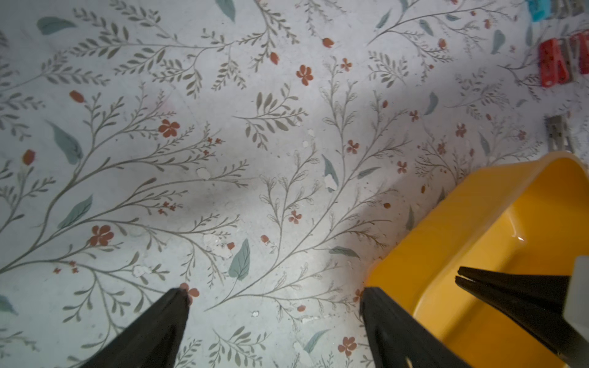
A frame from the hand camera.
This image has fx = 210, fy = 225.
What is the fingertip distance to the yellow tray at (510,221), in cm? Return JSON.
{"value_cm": 34.3}
